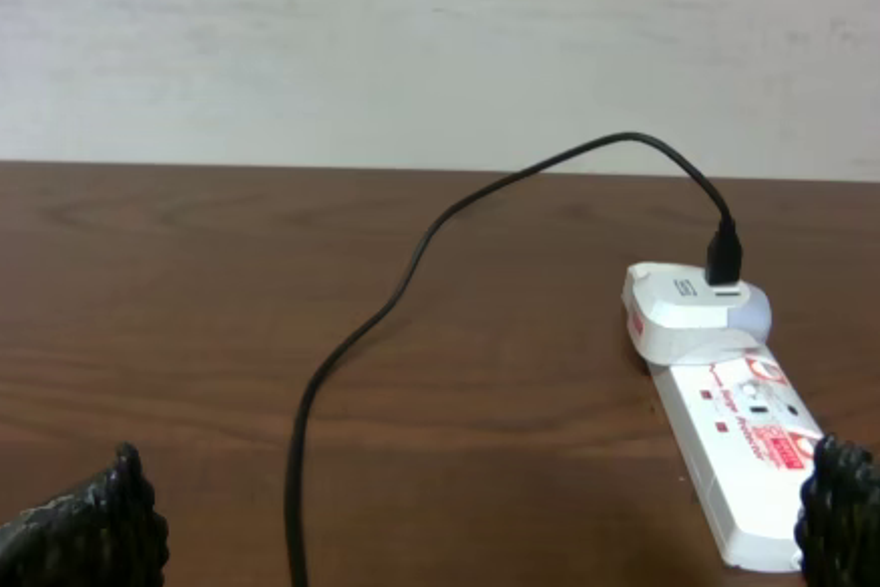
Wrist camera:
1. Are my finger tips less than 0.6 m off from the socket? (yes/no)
yes
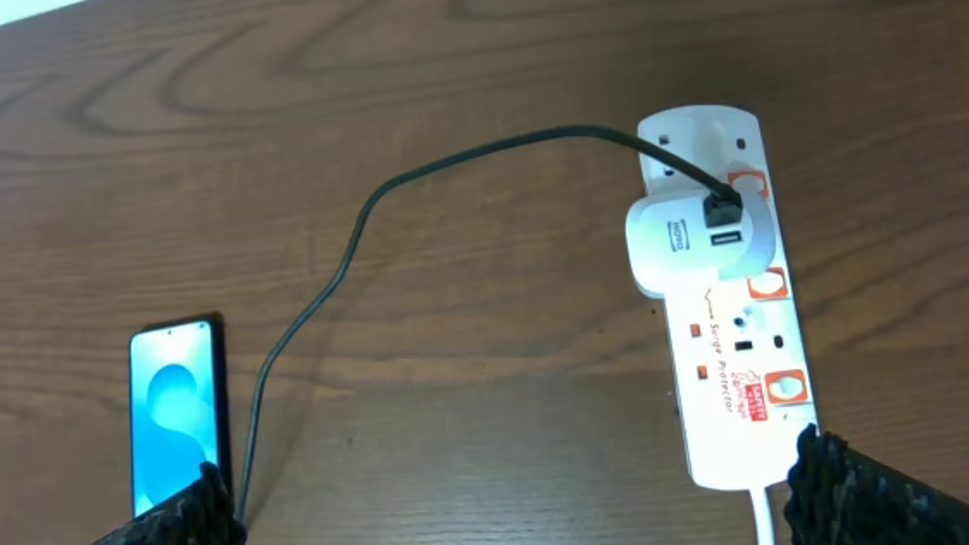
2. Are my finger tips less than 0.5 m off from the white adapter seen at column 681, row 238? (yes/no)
yes
